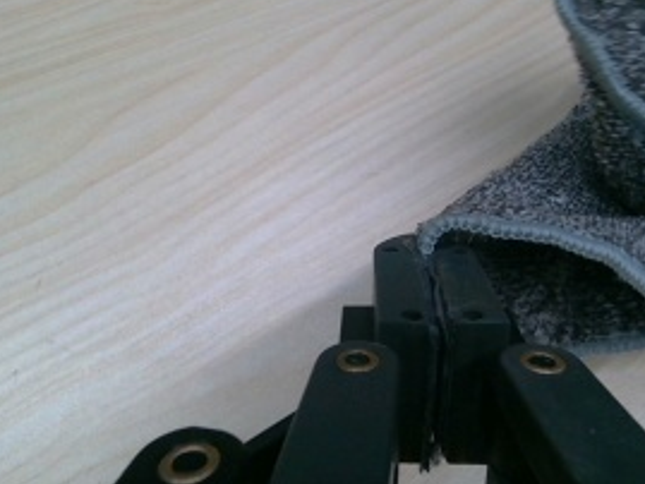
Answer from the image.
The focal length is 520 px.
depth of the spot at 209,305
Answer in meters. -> 0.164
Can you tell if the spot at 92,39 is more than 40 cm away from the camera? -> Nope.
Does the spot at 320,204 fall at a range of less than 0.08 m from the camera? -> Nope.
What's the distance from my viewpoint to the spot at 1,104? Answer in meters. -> 0.203
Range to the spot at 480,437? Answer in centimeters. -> 7.8
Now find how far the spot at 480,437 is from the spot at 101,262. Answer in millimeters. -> 133
